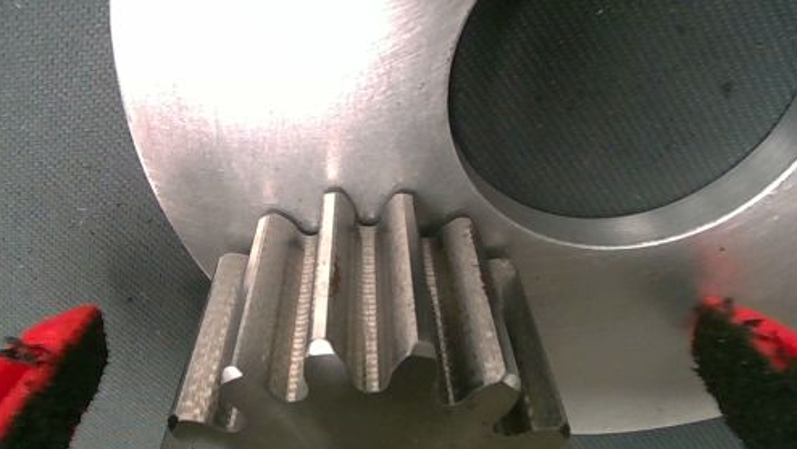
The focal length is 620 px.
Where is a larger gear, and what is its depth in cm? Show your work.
Pixel: (370, 402)
Opposite edges: (186, 372), (547, 372)
Apparent size = 547 - 186 = 361 px
Physical size: about 4.3 cm
Depth = focal length * physical size / apparent size = 620 * 4.3 / 361 = 7.4 cm
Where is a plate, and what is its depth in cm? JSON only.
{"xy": [292, 23], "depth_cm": 7.5}
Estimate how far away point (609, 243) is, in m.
0.09
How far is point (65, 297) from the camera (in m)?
0.11
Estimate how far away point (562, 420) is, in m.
0.07
